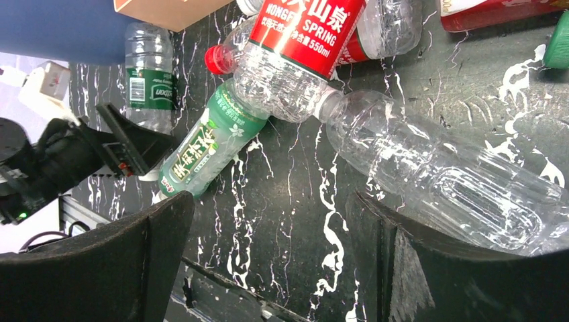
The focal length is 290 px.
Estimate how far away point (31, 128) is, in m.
0.686
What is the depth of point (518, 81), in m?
0.209
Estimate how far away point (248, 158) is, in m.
0.367
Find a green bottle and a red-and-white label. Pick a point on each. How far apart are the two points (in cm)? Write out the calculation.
Green bottle: pixel (230, 123), depth ≈ 30.0 cm
Red-and-white label: pixel (302, 28), depth ≈ 17.1 cm
Gap across the image ≈ 7.7 cm
Depth gap = 30.0 - 17.1 = 12.9 cm
Total distance = sqrt(gap across the image^2 + depth gap^2) = sqrt(7.7^2 + 12.9^2) = 15.0 cm
